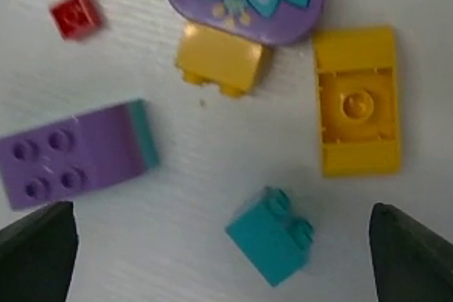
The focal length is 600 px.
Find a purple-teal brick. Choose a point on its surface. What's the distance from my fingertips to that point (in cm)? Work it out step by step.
Where the fingertips would meet: pixel (220, 217), depth ≈ 14.9 cm
Purple-teal brick: pixel (93, 151), depth ≈ 23.6 cm
Ahead = object depth - fingertip depth = 23.6 - 14.9 = 8.7 cm
Right of the fingertips ≈ -5.3 cm
Down from the fingertips ≈ -1.5 cm
Distance = √(ahead² + right² + down²) = √(8.7² + (-5.3)² + (-1.5)²) = 10.3 cm
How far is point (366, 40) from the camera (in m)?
0.23
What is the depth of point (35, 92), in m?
0.28
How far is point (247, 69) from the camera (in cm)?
23.0
